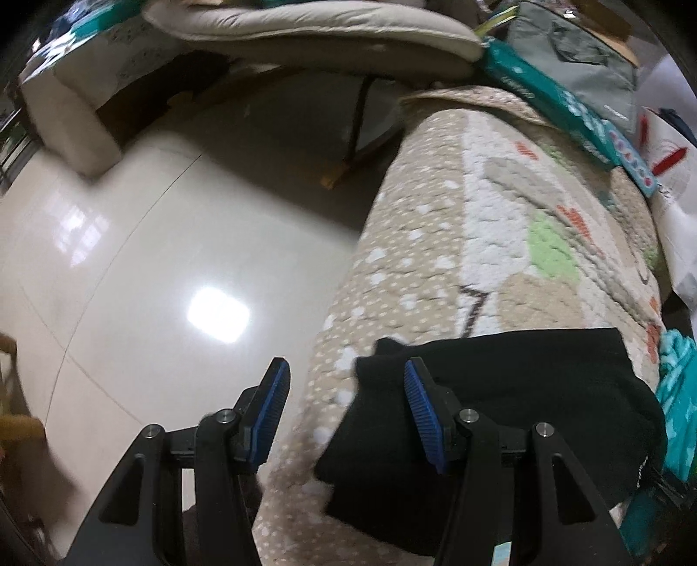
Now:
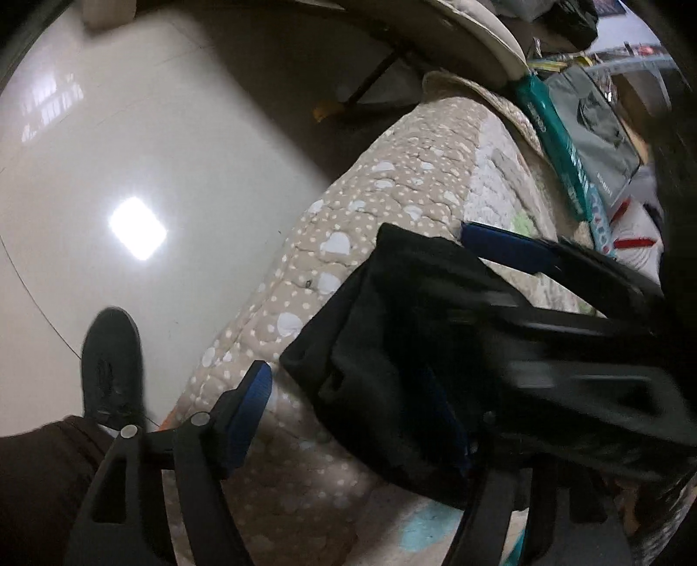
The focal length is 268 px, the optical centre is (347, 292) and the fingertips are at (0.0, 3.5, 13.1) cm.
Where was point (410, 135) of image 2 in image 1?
[396, 197]
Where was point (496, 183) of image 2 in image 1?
[496, 207]
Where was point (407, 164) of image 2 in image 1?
[396, 242]
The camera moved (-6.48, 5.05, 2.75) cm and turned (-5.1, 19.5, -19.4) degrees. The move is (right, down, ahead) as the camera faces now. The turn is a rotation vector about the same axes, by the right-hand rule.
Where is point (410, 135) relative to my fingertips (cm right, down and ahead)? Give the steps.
In image 1: (396, 197)
Lens distortion: too large to triangulate
Estimated depth ≈ 20.1 cm
Right of the camera ≈ 5.5 cm
Down from the camera ≈ -13.8 cm
From the fingertips = (right, down, depth) - fingertips = (5.5, -13.8, 20.1) - (0.0, 3.5, 13.1) = (5.5, -17.3, 7.0) cm
Is that point where the fingertips would close? no
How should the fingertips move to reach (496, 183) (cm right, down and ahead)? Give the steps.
In image 1: (496, 207)
Lens distortion: too large to triangulate
Estimated depth ≈ 21.4 cm
Right of the camera ≈ 14.3 cm
Down from the camera ≈ -10.5 cm
From the fingertips = (right, down, depth) - fingertips = (14.3, -10.5, 21.4) - (0.0, 3.5, 13.1) = (14.3, -14.0, 8.3) cm
Is that point where the fingertips would close? no
